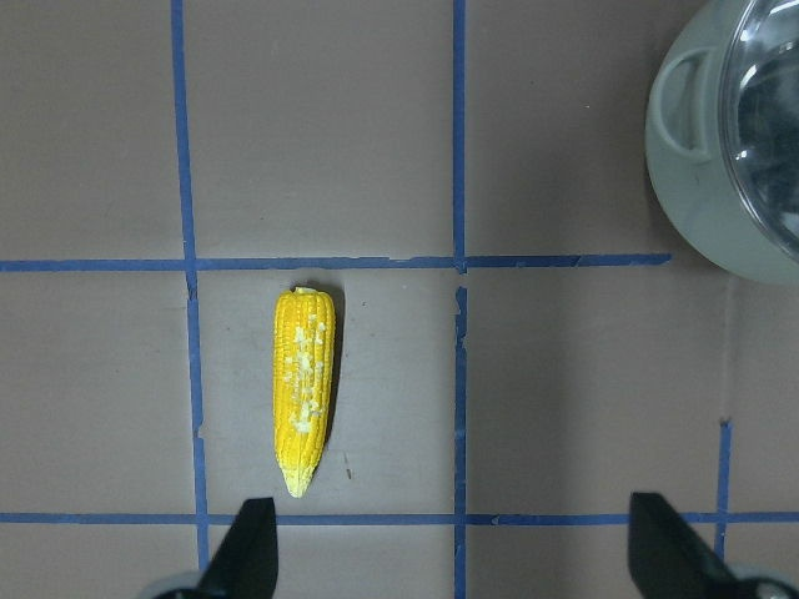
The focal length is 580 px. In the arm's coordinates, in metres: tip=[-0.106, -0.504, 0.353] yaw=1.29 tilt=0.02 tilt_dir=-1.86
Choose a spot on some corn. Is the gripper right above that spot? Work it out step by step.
Corn: pixel (303, 312)
Where the gripper would land: (425, 323)
Error right in the image ≈ -0.101 m
Error up in the image ≈ 0.016 m
Image right, in the arm's axes = (cos(yaw), sin(yaw)) = (cos(1.29), sin(1.29)) = (0.277, 0.961)
Image up, in the arm's axes = (-sin(yaw), cos(yaw)) = (-0.961, 0.277)
Move = error right * image right + error up * image up = -0.101 * (0.277, 0.961) + 0.016 * (-0.961, 0.277) = (-0.043, -0.093) m
Target = tip + move = (-0.106, -0.504) + (-0.043, -0.093) = (-0.149, -0.597) m
Length of the move = sqrt((-0.043)^2 + (-0.093)^2) = 0.102 m
Lined up (within 0.02 m)? 0.102 >= 0.02, so no
